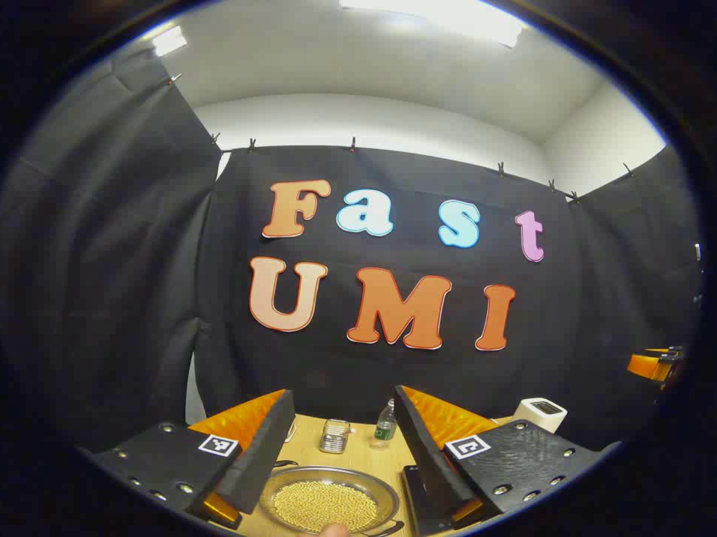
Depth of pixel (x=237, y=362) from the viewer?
85.5 cm
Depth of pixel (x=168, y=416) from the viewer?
51.0 cm
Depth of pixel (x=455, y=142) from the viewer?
132.8 cm
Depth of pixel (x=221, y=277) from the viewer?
88.3 cm
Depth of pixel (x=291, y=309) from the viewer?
88.7 cm
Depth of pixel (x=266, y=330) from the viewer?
87.1 cm
